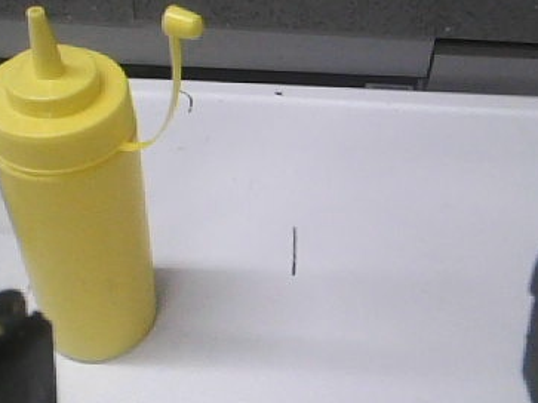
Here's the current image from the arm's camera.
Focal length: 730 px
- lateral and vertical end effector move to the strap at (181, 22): 3.4 centimetres to the left, 2.0 centimetres up
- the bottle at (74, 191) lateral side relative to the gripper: left
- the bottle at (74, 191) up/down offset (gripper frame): 5.7 centimetres down
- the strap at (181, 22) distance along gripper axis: 14.8 centimetres
